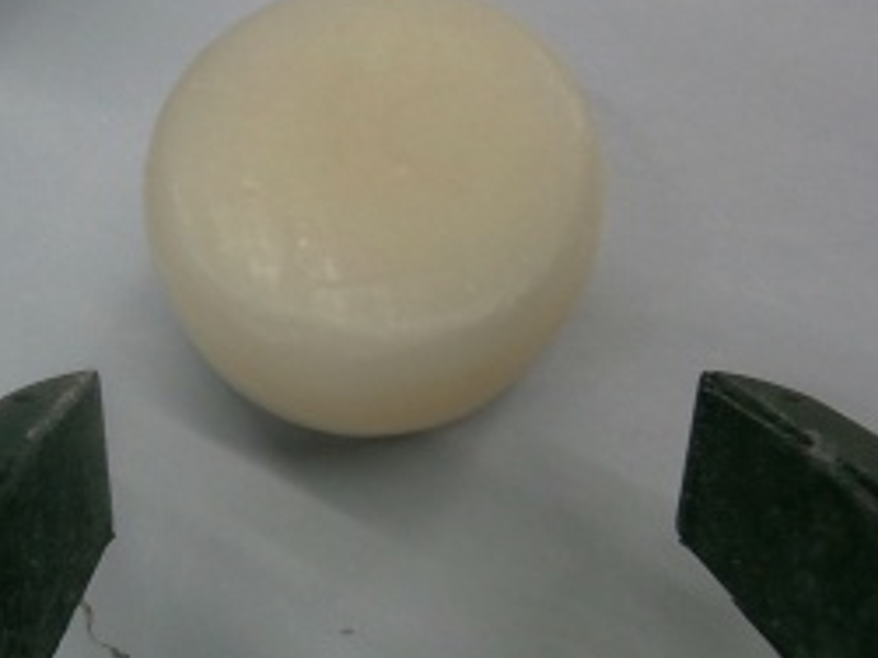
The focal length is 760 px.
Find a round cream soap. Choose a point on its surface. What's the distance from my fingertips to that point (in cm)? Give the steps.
Where the fingertips would meet: at (394, 432), depth ≈ 11.2 cm
Round cream soap: at (376, 201), depth ≈ 9.8 cm
Ahead = object depth - fingertip depth = 9.8 - 11.2 = -1.4 cm
Right of the fingertips ≈ -0.3 cm
Down from the fingertips ≈ -3.1 cm
Straight-line distance = √(ahead² + right² + down²) = √((-1.4)² + (-0.3)² + (-3.1)²) = 3.4 cm
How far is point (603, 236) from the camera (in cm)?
13.1
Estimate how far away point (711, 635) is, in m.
0.110
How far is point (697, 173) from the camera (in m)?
0.133
